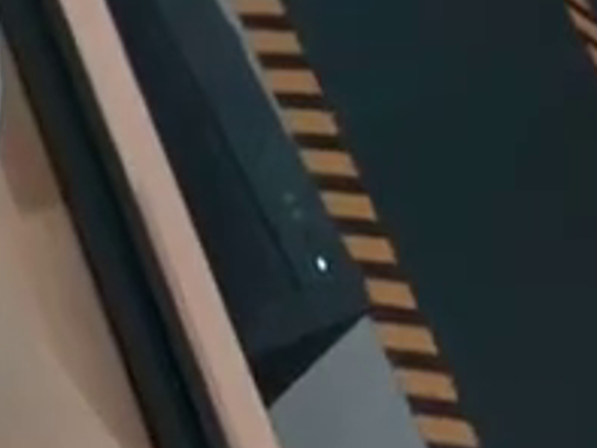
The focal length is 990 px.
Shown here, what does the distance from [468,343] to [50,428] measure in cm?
108.0

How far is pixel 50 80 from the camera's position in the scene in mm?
348

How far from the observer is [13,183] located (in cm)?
33.9

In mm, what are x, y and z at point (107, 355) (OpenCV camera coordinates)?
(-62, 43, 316)

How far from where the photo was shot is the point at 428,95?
1.341 m

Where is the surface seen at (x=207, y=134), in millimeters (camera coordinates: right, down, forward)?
(-70, -65, 743)

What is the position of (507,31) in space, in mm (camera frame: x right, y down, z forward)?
(259, -245, 1419)

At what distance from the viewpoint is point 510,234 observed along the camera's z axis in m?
1.295

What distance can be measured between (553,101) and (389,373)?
0.444 metres

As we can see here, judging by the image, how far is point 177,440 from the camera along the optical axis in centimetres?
29.9

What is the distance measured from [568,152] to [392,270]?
0.297m

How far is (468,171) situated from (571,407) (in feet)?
1.024

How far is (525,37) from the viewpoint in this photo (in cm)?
142.4

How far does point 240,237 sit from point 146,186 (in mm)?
376

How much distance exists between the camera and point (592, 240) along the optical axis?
132.7 centimetres

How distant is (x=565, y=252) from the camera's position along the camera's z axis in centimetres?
130.8

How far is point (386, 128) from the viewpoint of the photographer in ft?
4.279

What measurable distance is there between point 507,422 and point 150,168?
92.9cm

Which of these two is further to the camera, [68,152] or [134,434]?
[68,152]
